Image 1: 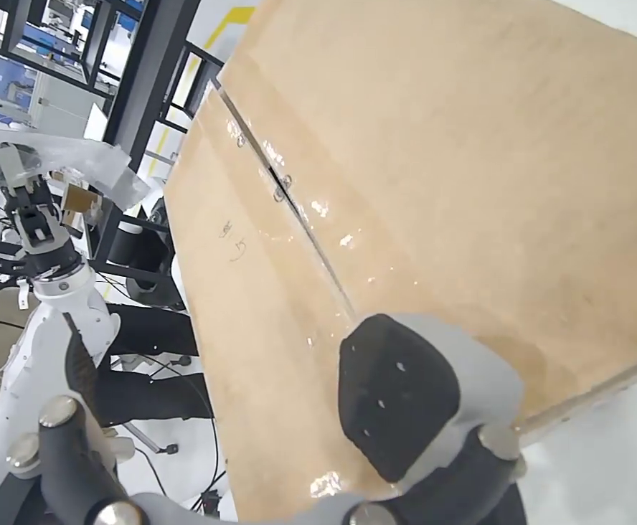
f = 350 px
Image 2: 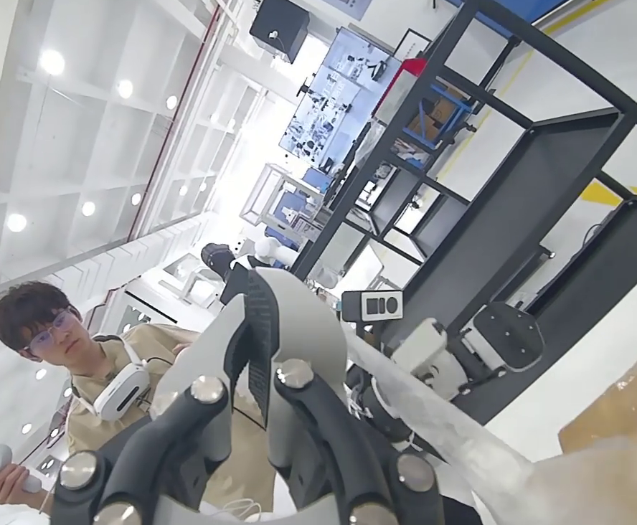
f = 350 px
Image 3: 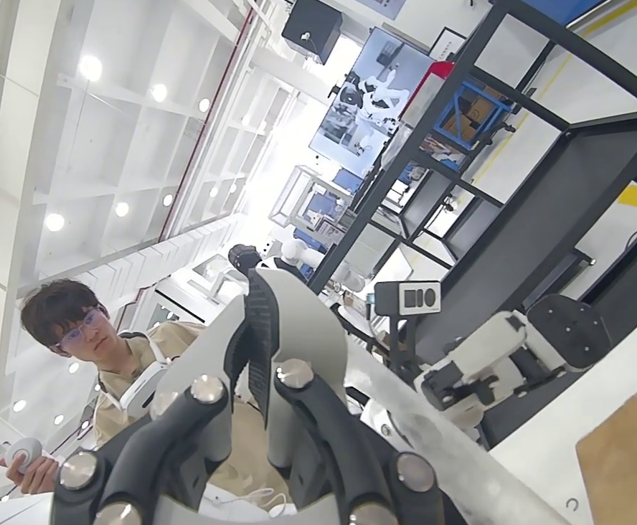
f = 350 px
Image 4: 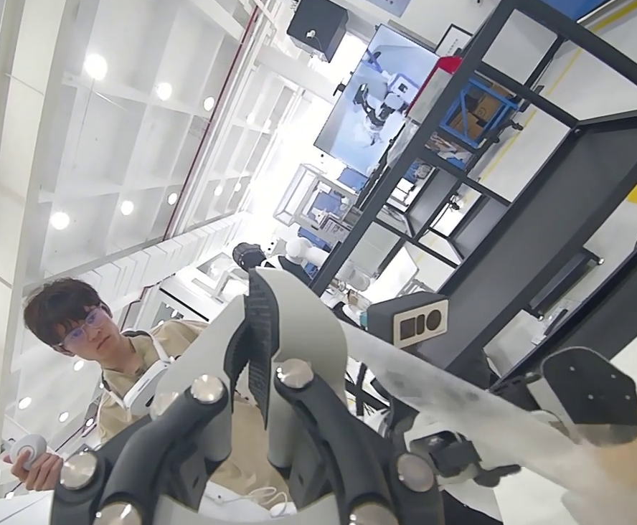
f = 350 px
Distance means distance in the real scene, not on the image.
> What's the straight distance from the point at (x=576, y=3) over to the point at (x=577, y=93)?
Approximately 1.14 m
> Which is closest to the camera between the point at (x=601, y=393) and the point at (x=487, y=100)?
The point at (x=601, y=393)
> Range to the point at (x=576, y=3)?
Approximately 3.26 m
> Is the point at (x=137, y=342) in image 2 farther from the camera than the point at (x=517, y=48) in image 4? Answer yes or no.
No
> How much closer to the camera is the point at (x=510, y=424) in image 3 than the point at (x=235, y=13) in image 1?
1.07 m
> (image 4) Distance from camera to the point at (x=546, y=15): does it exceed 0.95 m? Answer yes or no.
No
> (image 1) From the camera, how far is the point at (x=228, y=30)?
Approximately 2.10 m
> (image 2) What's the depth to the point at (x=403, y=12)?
Approximately 3.73 m
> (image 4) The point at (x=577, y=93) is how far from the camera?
Approximately 2.83 m
